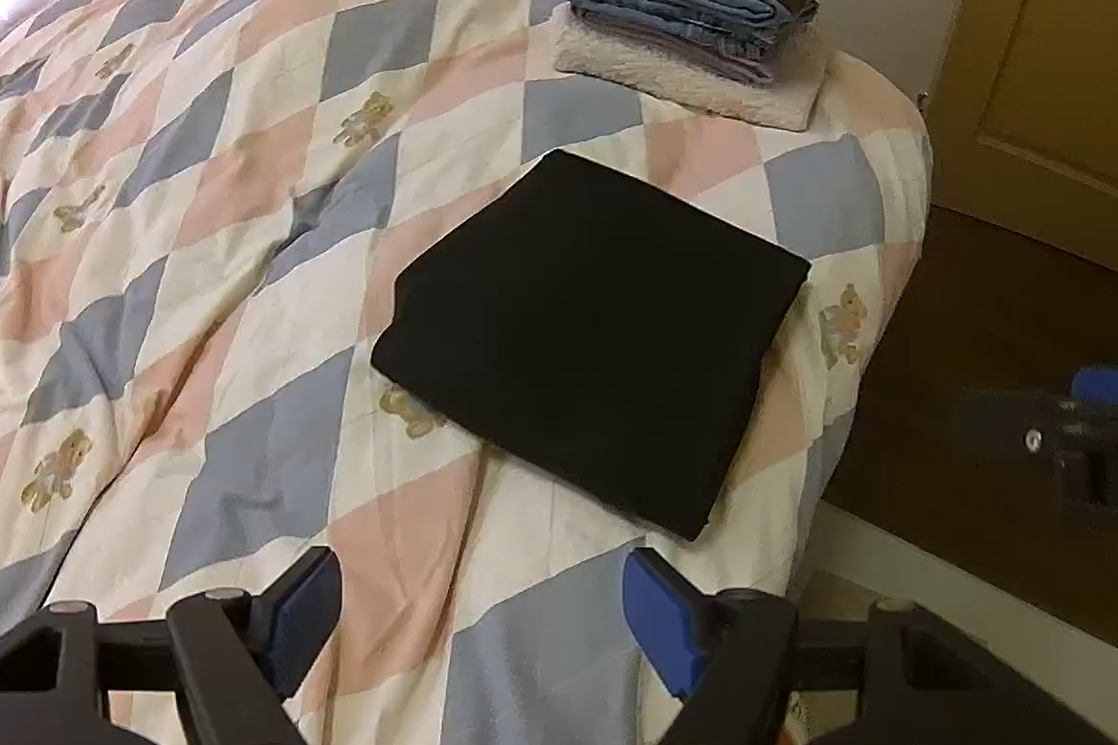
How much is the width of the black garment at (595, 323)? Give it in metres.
0.257 meters
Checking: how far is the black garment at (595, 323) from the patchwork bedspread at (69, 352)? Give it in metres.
0.477 meters
